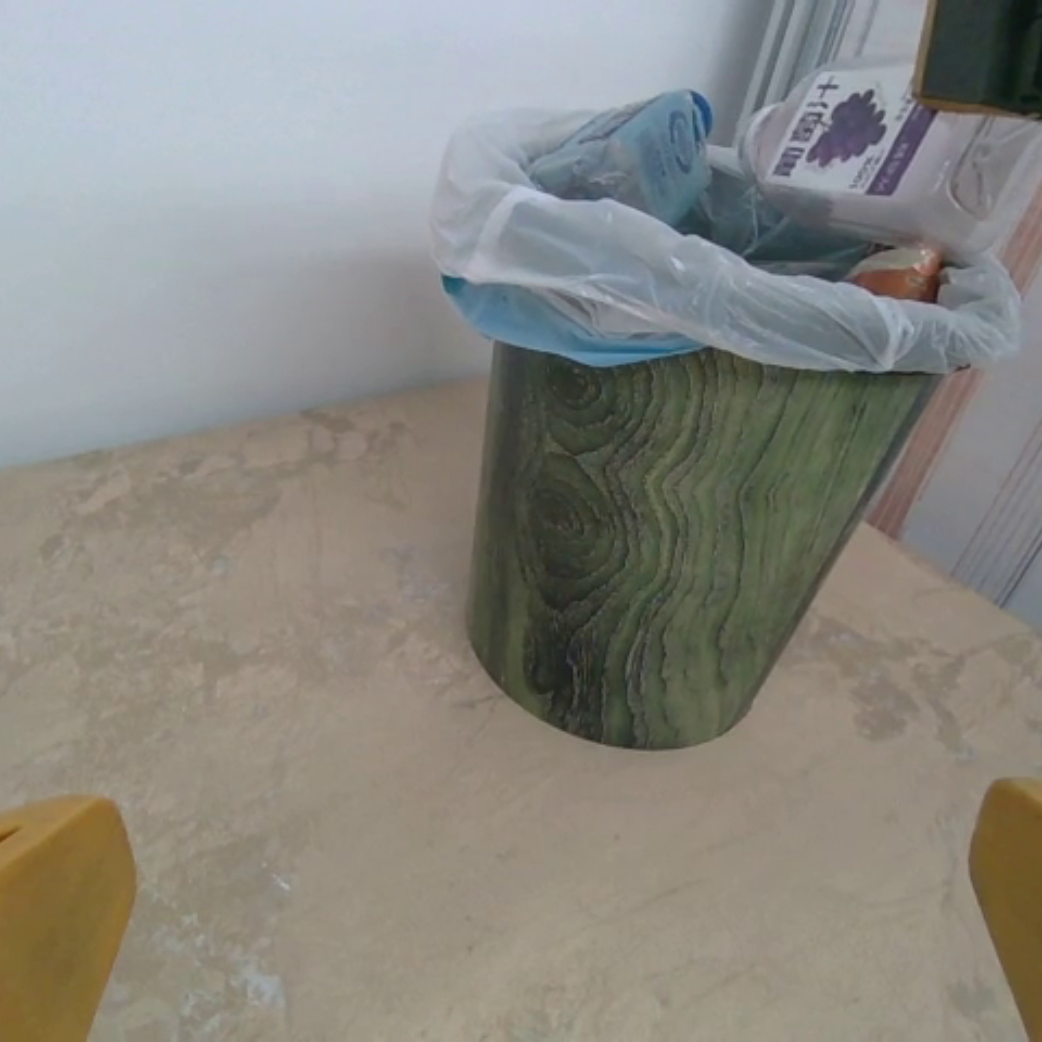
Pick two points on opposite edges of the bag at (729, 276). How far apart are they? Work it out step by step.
Actual span ≈ 22.2 cm
Opposite edges: (436, 196), (1007, 353)
Span in the image = √((1007 − 436)² + (353 − 196)²) = 592 px
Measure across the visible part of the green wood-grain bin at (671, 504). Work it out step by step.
Actual span ≈ 17.6 cm
Opposite edges: (475, 528), (829, 565)
Span in the image = √((829 − 475)² + (565 − 528)²) = 356 px
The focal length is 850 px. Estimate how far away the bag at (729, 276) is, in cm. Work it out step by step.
Depth = focal length × actual span / span in the image = 850 × 22.2 / 592 = 31.9 cm
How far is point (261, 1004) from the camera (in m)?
0.32
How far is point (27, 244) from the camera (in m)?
0.51
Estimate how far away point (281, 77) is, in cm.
55.1
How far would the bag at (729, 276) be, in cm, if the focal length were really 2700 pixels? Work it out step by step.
Depth = focal length × actual span / span in the image = 2700 × 22.2 / 592 = 101.2 cm
